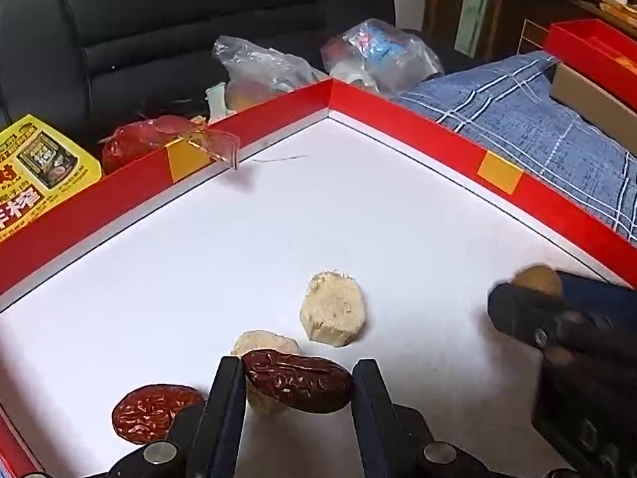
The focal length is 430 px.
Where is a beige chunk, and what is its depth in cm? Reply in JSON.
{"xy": [333, 308], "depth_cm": 15.2}
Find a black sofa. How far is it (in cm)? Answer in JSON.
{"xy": [149, 7], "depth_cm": 78.9}
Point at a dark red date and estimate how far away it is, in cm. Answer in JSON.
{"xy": [298, 382], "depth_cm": 11.4}
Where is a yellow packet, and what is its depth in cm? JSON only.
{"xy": [21, 180], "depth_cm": 58.2}
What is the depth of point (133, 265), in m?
0.174
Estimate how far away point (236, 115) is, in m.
0.214
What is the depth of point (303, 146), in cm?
24.7
